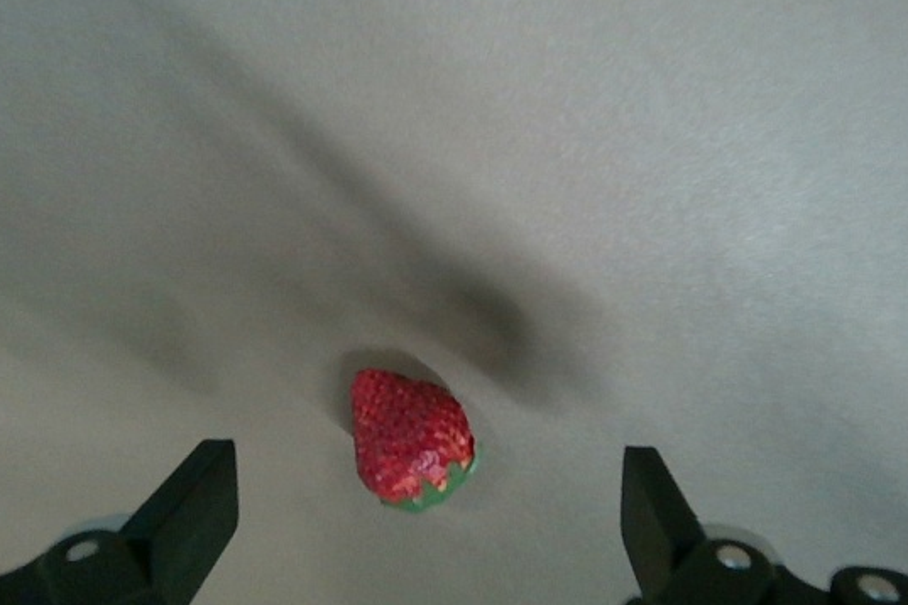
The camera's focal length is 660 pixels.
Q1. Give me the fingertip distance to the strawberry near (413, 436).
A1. 12 millimeters

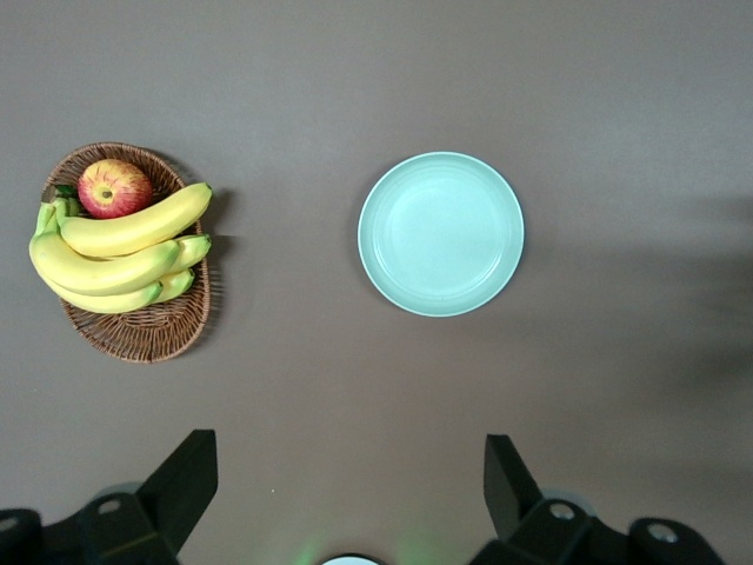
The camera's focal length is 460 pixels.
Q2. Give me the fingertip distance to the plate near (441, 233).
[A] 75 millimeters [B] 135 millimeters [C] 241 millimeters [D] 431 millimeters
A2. D

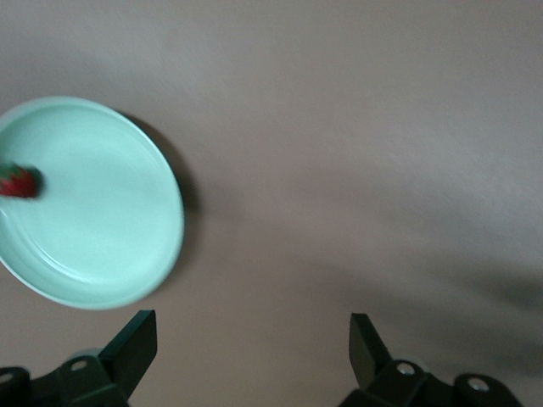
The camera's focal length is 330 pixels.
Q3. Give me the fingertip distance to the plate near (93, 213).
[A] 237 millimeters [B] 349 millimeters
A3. A

